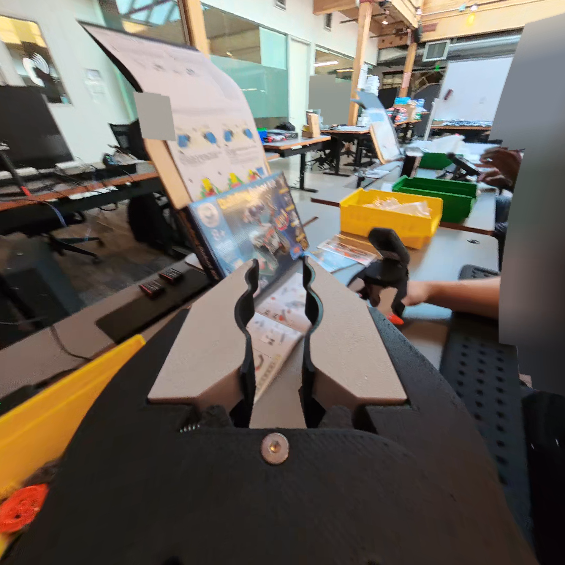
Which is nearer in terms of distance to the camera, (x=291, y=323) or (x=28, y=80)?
(x=291, y=323)

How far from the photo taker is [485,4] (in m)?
4.530

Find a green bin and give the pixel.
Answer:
(438,194)

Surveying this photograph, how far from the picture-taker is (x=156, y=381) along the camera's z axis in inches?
2.67

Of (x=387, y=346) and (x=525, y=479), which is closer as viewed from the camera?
(x=387, y=346)

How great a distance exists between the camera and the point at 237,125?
0.605 metres

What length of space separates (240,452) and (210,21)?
19.520 ft

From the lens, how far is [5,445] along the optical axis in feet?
0.839

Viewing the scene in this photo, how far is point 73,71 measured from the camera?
10.658ft

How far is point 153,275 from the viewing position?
0.649 metres

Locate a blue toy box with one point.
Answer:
[253, 231]

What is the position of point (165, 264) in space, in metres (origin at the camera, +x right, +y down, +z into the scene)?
(-1.008, -0.157, 2.068)

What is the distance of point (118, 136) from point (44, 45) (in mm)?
1925

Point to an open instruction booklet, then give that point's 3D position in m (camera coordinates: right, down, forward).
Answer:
(281,308), at (-0.002, 0.055, 0.518)

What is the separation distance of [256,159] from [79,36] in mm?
4685

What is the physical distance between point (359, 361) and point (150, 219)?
8.277 feet

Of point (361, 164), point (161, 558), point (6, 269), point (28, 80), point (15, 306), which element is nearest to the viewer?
point (161, 558)

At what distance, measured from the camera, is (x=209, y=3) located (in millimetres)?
3625

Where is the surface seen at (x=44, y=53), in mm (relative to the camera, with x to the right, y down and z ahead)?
(-2971, -2872, 2987)

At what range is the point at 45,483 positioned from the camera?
0.275 meters
